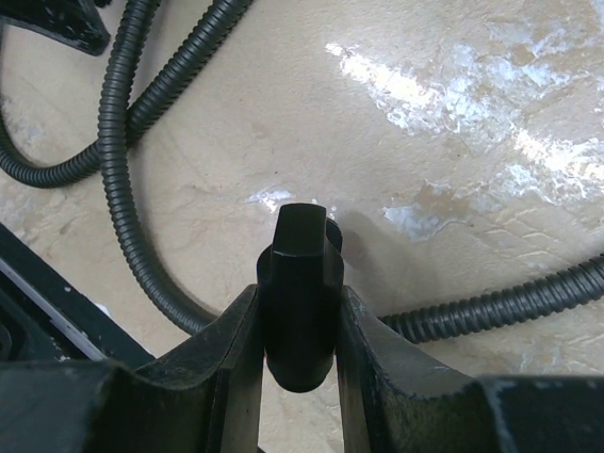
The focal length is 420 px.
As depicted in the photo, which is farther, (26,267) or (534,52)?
(26,267)

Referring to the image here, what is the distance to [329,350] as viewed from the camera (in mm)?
132

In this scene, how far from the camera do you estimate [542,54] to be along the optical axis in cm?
15.3

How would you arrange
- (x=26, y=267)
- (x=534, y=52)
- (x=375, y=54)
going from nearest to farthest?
(x=534, y=52) < (x=375, y=54) < (x=26, y=267)

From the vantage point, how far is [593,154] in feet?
0.484

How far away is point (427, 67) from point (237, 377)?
0.477ft

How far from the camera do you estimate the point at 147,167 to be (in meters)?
0.235

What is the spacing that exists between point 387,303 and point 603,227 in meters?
0.085

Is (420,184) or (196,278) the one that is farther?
(196,278)

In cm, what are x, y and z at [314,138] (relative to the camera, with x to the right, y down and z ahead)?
(0.6, -4.0, 19.2)

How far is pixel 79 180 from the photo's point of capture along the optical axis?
0.847 feet

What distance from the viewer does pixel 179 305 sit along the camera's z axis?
220mm

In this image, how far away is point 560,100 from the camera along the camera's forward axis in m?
0.151

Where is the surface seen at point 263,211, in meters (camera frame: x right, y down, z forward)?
(-0.019, -0.007, 0.205)

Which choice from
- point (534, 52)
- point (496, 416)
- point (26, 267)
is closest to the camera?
point (496, 416)

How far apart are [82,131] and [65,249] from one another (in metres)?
0.076

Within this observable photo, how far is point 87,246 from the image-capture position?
0.259 metres

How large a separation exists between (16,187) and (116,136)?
115 mm

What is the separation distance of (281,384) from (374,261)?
0.069 metres

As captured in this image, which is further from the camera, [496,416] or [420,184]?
[420,184]

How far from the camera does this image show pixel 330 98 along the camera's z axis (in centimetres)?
18.9

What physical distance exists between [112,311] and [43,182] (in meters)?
0.092

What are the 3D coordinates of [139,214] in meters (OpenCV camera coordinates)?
(-0.093, -0.007, 0.239)
